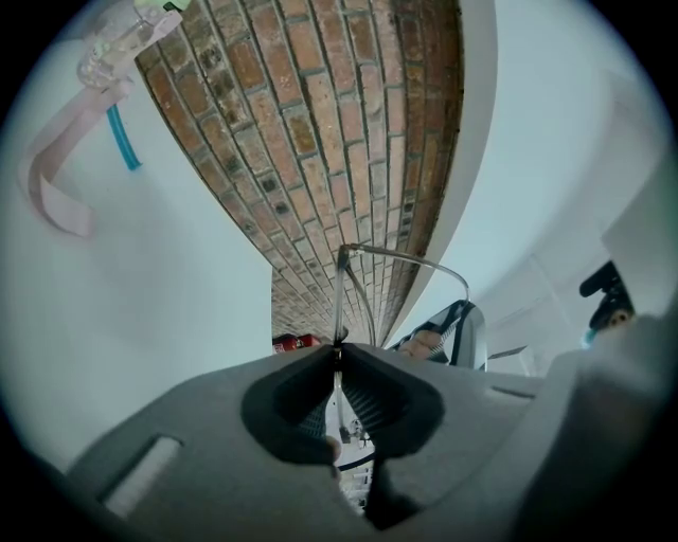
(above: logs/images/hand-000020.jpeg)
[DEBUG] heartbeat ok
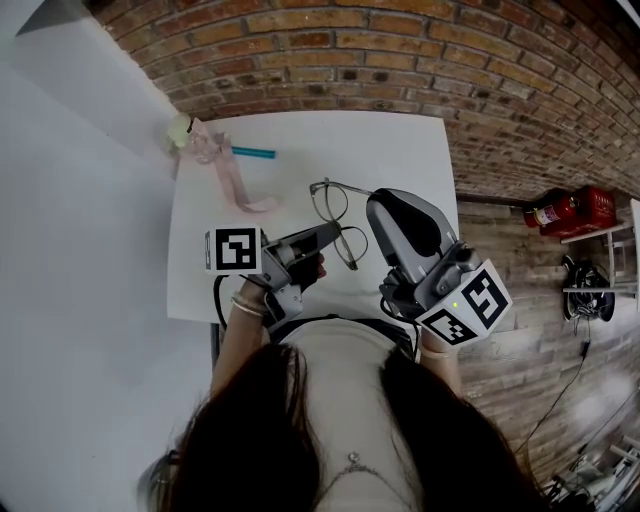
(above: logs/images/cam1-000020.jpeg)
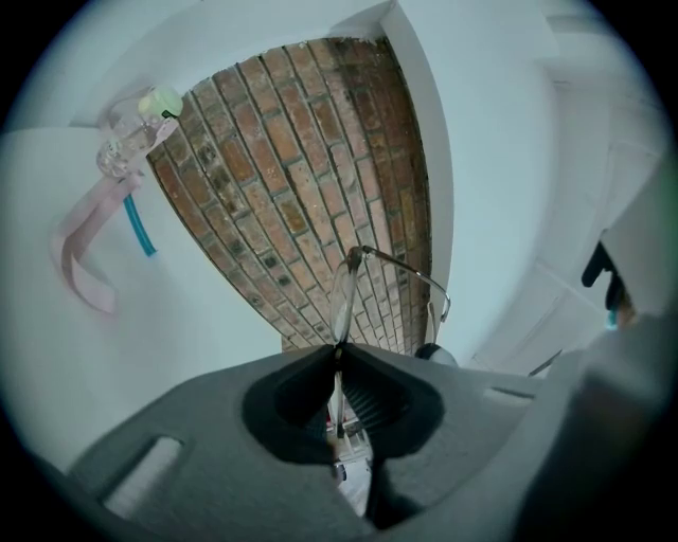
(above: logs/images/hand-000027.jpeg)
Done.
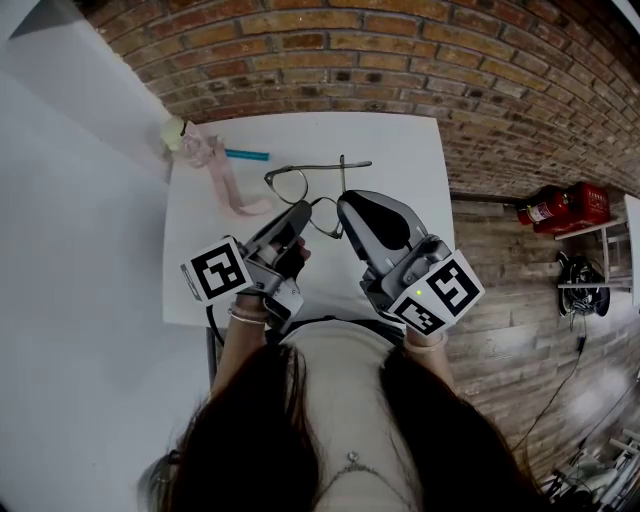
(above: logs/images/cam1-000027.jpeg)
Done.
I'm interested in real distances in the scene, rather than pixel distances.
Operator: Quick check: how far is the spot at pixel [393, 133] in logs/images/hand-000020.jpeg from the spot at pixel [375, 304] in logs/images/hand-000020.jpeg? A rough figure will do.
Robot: Just about 117 centimeters.
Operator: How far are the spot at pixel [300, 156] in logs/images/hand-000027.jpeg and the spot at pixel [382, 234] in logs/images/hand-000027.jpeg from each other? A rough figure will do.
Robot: roughly 34 centimeters
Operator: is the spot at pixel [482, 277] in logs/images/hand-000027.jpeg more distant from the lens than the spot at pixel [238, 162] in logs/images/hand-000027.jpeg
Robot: yep
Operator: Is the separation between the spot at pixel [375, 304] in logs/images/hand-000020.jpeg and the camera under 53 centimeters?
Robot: nope
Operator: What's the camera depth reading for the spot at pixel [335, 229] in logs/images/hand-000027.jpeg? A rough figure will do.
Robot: 46 centimeters from the camera.
